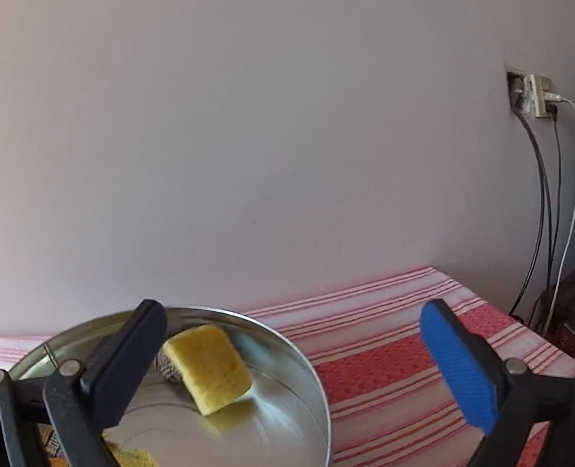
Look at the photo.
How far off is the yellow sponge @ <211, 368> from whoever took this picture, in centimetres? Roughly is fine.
About 21cm.

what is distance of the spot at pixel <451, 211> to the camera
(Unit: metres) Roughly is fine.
About 0.40m.

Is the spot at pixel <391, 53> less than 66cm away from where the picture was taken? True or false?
True.

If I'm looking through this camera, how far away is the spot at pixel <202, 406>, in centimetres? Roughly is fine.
About 19cm.

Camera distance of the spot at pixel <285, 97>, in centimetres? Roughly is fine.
About 31cm.

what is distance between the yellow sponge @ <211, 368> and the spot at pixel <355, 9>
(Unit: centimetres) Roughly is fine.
About 40cm.

